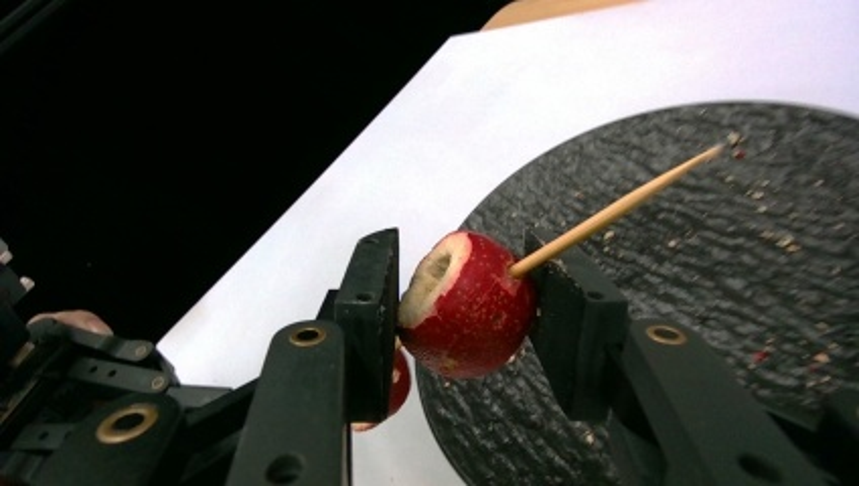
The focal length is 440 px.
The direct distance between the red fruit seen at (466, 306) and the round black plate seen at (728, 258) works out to 14 cm.
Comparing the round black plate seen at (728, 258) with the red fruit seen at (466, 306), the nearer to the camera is the red fruit.
